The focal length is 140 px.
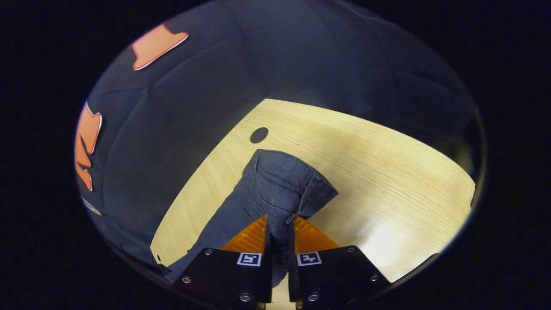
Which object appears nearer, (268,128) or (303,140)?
(303,140)

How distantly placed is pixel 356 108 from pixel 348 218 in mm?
552

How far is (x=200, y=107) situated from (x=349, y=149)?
1.353 ft

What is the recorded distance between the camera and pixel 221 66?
0.982 ft

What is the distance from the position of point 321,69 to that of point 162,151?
0.691 m

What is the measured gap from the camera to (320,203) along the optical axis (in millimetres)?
157

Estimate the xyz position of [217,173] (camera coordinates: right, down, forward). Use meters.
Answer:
(-0.166, 0.049, 0.363)

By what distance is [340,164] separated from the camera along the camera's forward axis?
0.721 ft

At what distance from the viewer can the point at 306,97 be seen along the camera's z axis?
536 millimetres

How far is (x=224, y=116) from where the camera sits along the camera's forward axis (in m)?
0.415

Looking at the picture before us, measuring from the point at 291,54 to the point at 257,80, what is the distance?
20.3 cm

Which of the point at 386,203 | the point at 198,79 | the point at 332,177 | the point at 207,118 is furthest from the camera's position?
the point at 207,118

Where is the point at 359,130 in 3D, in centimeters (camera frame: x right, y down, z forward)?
(17.2, -6.6, 24.5)

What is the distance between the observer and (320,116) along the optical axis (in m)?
0.315

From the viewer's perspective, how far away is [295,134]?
1.027 ft

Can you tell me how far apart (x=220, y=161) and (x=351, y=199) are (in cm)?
35.5

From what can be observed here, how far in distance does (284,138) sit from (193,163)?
0.342 metres

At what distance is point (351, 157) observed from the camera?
0.716 ft

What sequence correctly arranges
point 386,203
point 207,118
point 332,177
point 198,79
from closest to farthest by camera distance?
point 386,203
point 332,177
point 198,79
point 207,118

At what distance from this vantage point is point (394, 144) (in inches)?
7.46

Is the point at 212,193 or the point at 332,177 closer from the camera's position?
the point at 332,177

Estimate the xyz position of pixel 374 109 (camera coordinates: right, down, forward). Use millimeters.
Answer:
(434, -246, 462)

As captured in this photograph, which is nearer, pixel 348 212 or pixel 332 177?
pixel 348 212
